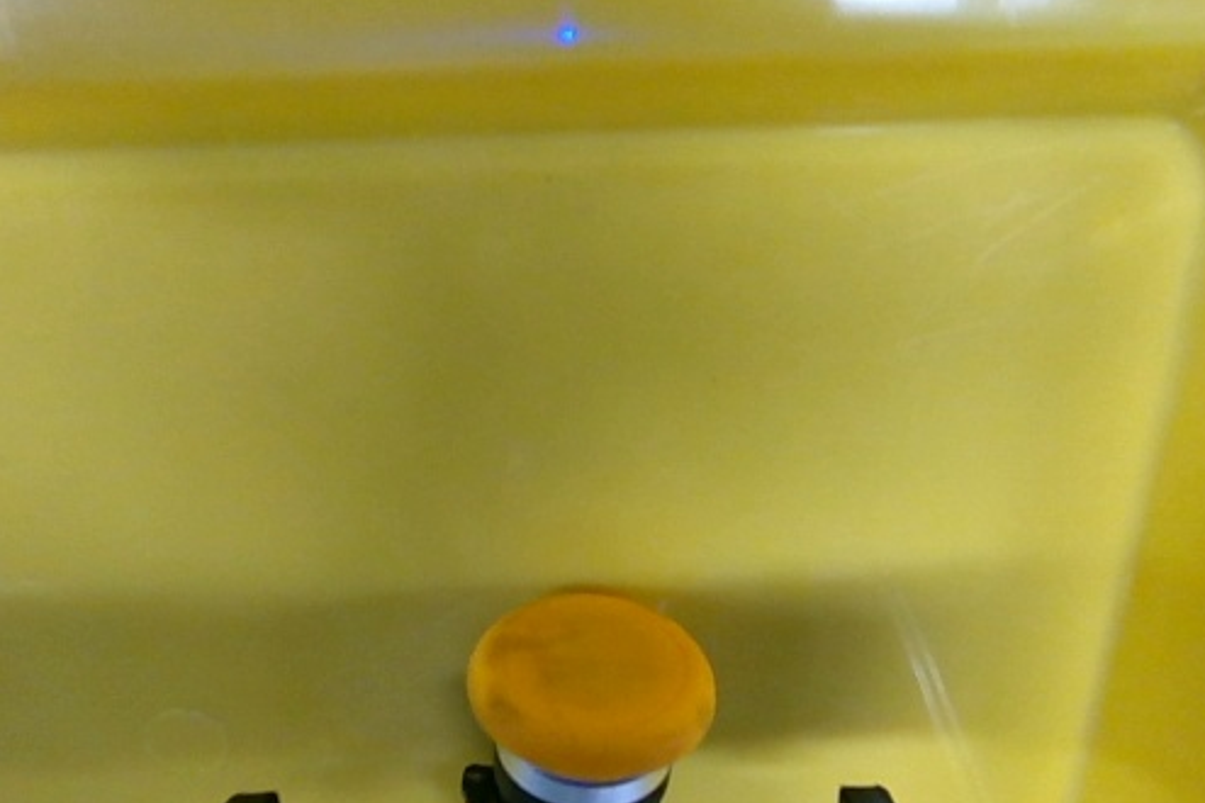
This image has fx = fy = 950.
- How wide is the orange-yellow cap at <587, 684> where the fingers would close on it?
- About 3.8 cm.
